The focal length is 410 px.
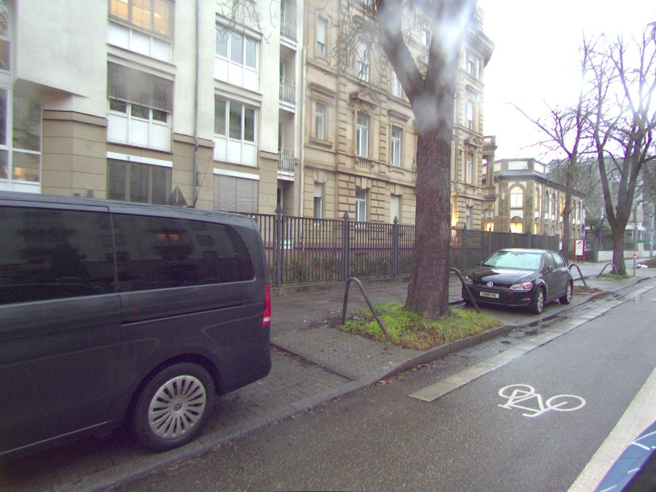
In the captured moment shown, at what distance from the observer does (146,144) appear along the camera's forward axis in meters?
13.7

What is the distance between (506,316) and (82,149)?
40.9 feet

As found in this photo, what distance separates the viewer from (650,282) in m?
17.7

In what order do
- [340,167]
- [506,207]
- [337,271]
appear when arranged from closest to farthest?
[337,271] < [340,167] < [506,207]

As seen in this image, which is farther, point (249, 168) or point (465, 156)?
point (465, 156)

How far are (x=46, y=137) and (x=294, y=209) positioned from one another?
950cm

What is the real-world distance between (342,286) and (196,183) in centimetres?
685

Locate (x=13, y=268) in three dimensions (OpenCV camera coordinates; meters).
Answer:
(-1.85, 0.13, 2.35)

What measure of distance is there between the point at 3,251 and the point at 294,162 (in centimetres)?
1629

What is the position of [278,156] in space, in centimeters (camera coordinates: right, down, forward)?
(-213, -371, 1741)

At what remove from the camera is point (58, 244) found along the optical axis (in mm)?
2552

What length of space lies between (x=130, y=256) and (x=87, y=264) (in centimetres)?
28

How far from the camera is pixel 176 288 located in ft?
9.96

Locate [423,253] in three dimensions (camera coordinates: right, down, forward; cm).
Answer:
(167, 12, 717)

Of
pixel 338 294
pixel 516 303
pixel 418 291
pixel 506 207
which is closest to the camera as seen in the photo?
pixel 418 291

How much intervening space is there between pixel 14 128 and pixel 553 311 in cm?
1717

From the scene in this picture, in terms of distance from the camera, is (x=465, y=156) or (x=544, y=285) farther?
(x=465, y=156)

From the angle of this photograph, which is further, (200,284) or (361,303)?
(361,303)

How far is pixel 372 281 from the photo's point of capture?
1271cm

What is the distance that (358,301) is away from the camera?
9.45 m

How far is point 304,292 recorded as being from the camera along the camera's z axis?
10560 mm

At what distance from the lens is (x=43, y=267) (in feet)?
8.15

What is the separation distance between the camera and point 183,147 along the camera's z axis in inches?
567
